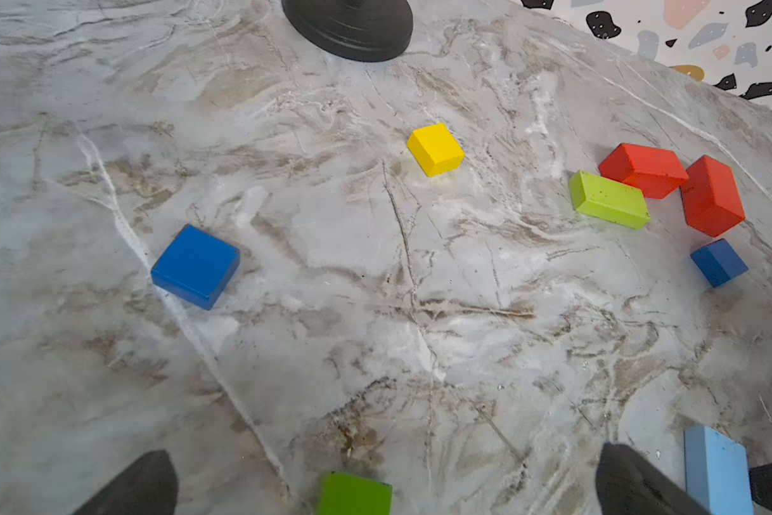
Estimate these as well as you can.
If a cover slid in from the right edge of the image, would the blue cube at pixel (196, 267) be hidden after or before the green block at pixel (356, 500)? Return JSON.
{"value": "after"}
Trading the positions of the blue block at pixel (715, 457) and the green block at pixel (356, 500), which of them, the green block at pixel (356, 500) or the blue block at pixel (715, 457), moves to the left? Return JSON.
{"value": "the blue block"}
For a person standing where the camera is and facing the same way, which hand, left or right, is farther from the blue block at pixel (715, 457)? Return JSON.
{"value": "left"}
